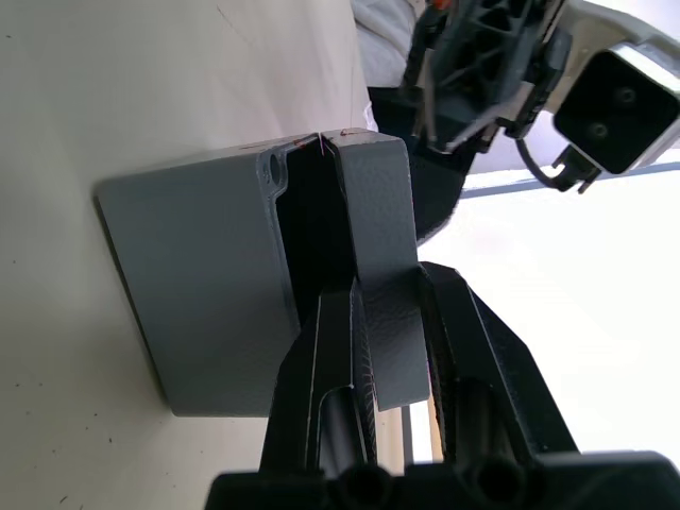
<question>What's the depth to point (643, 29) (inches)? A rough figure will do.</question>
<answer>6 inches</answer>
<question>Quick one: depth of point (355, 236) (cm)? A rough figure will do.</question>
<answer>10 centimetres</answer>
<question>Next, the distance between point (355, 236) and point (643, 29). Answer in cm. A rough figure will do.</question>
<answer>15 centimetres</answer>
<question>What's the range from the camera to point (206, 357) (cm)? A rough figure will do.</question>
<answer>10 centimetres</answer>
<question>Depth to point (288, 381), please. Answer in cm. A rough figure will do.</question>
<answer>7 centimetres</answer>
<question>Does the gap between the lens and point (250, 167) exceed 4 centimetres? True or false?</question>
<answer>true</answer>
